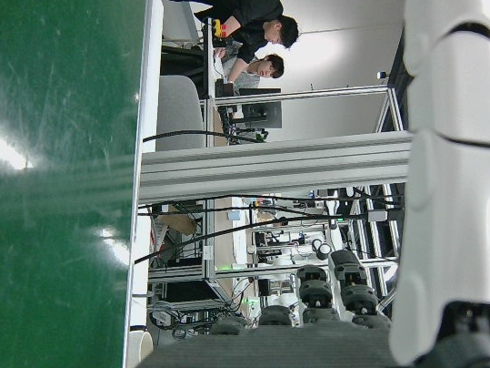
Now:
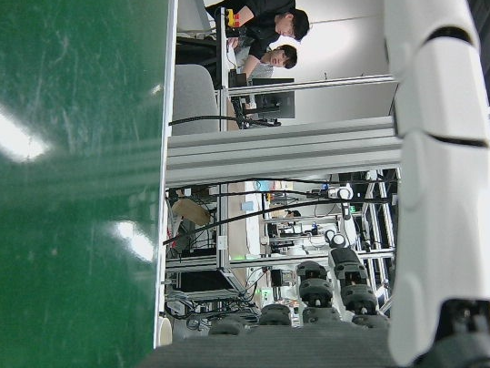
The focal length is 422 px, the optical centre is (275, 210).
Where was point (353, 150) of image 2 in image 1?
[328, 167]
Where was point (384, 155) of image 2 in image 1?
[359, 172]
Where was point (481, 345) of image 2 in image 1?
on the gripper
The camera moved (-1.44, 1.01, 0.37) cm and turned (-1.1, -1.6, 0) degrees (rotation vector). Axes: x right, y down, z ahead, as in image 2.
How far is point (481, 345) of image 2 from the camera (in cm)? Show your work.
In image 1: it moves with the camera, so can't triangulate
Depth by eye: about 6.8 cm
